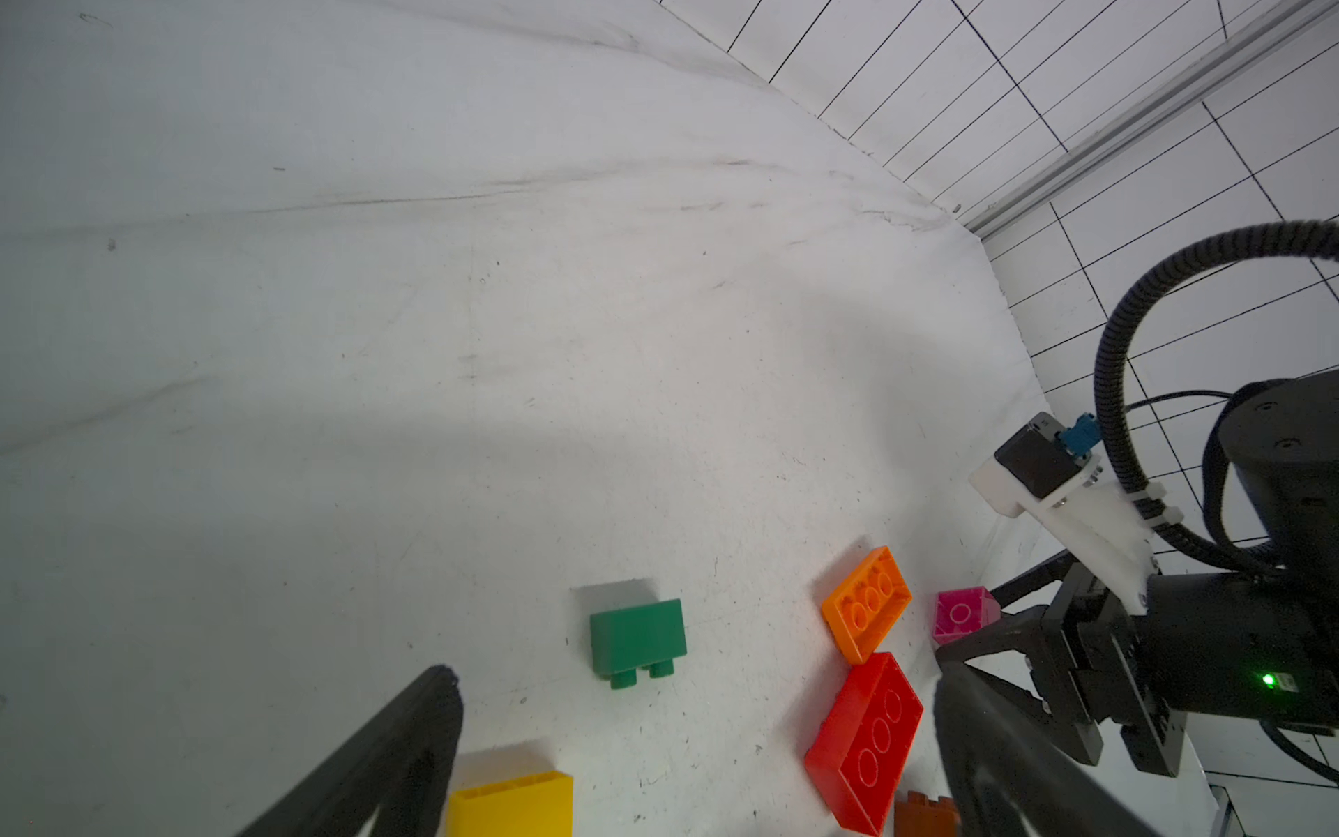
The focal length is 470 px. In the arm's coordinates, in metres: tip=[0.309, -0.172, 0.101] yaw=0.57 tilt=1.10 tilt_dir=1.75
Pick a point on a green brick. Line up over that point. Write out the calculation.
Green brick: at (634, 635)
Where the gripper would land: (537, 690)
Gap right in the picture ≈ 0.027 m
Gap up in the picture ≈ 0.017 m
Picture right, in the arm's axes = (cos(yaw), sin(yaw)) = (cos(0.57), sin(0.57)) = (0.842, 0.540)
Picture up, in the arm's axes = (-sin(yaw), cos(yaw)) = (-0.540, 0.842)
Move = gap right × picture right + gap up × picture up = 0.027 × (0.842, 0.540) + 0.017 × (-0.540, 0.842) = (0.014, 0.029) m
New position = tip + move = (0.309, -0.172) + (0.014, 0.029) = (0.323, -0.143) m
Length of the move = √(0.014² + 0.029²) = 0.032 m
Lined up to begin with (within 0.02 m)? 0.032 ≥ 0.02, so no
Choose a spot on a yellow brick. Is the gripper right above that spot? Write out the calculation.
Yellow brick: at (523, 806)
Where the gripper would land: (537, 690)
Gap right in the picture ≈ -0.005 m
Gap up in the picture ≈ -0.026 m
Picture right, in the arm's axes = (cos(yaw), sin(yaw)) = (cos(0.57), sin(0.57)) = (0.842, 0.540)
Picture up, in the arm's axes = (-sin(yaw), cos(yaw)) = (-0.540, 0.842)
Move = gap right × picture right + gap up × picture up = -0.005 × (0.842, 0.540) + (-0.026) × (-0.540, 0.842) = (0.010, -0.025) m
New position = tip + move = (0.309, -0.172) + (0.010, -0.025) = (0.319, -0.197) m
Length of the move = √(0.010² + (-0.025)²) = 0.027 m
Lined up (within 0.02 m)? 0.027 ≥ 0.02, so no
